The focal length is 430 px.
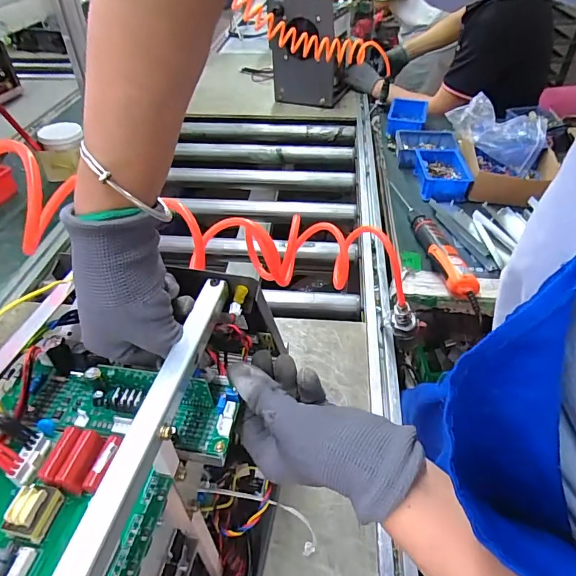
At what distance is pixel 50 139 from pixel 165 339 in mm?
962

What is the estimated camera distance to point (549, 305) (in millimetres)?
170

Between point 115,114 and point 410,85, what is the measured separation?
6.090ft

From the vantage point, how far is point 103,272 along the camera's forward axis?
9.81 inches

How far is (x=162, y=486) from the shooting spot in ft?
0.875

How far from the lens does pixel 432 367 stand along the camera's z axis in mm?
1037

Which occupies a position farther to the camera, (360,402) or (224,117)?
(224,117)

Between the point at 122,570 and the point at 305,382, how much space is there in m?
0.162

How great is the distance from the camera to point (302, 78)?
1.410m

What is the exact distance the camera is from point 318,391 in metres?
0.334

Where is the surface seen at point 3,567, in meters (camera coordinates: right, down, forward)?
(-0.151, 0.148, 0.228)

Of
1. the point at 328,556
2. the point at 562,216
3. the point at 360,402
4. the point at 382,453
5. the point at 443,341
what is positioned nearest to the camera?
the point at 562,216

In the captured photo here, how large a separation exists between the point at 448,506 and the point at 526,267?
0.469 feet

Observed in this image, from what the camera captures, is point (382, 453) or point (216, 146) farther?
point (216, 146)

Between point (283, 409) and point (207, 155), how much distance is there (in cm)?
109.3

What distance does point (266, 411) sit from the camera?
280mm

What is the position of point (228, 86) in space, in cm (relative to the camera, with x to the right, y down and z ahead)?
(-20.8, -70.8, 151.1)

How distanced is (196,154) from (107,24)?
108.7cm

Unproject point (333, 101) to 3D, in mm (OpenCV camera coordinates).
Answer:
(145, -594, 1373)

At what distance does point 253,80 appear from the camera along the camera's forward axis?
1604mm

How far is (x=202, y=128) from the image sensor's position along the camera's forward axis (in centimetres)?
132.1

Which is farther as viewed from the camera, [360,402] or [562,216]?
[360,402]

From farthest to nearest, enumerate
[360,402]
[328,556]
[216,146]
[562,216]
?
[216,146] > [360,402] > [328,556] > [562,216]
